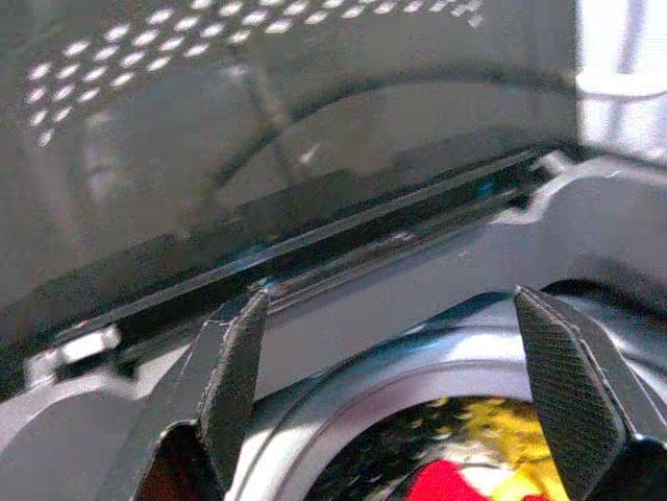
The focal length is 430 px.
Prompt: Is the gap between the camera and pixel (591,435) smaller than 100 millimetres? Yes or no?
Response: Yes.

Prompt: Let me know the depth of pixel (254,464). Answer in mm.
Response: 373 millimetres.

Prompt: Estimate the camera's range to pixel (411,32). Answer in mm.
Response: 238 millimetres.

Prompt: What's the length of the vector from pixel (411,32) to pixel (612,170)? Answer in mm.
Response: 160 millimetres.

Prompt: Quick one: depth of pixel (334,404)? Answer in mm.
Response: 382 millimetres.

